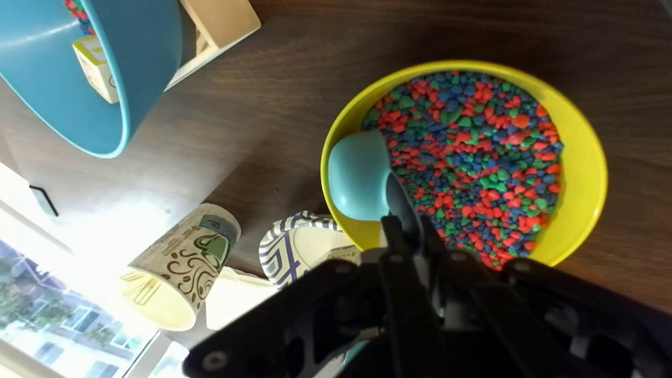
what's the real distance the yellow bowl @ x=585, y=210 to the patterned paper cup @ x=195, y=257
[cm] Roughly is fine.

34

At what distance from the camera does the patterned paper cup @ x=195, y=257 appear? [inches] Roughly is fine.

15

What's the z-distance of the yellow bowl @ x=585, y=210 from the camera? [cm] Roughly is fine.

25

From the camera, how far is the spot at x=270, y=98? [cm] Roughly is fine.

34

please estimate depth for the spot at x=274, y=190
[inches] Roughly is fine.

16

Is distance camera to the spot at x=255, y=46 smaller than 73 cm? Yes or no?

Yes.

